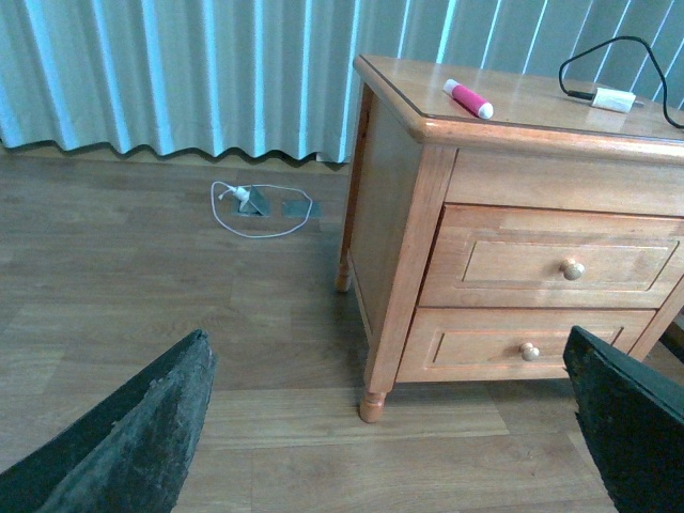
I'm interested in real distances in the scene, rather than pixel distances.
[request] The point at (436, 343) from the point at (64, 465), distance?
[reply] Straight line: 22.5 inches.
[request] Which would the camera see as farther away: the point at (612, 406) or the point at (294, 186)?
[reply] The point at (294, 186) sits farther back.
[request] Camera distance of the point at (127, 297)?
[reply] Close to 35.1 inches.
